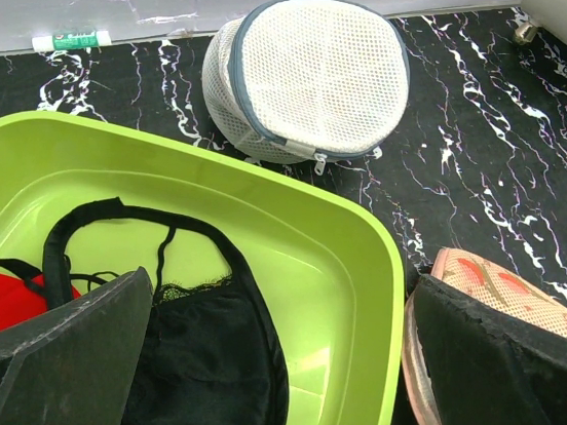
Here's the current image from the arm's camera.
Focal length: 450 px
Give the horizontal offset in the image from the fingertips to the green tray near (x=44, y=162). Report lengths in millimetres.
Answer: left by 206
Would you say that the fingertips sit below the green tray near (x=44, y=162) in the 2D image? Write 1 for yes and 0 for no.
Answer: 1
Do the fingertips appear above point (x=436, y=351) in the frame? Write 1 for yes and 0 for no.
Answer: 1
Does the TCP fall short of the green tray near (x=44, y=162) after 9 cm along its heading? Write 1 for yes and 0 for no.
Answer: 1
